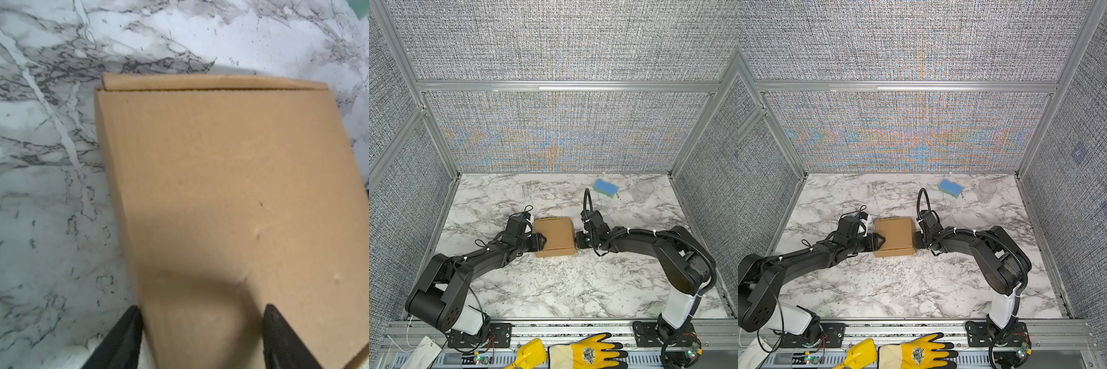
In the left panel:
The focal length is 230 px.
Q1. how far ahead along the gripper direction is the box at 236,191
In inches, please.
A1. About 1.4 in.

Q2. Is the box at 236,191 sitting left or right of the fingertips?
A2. Right.

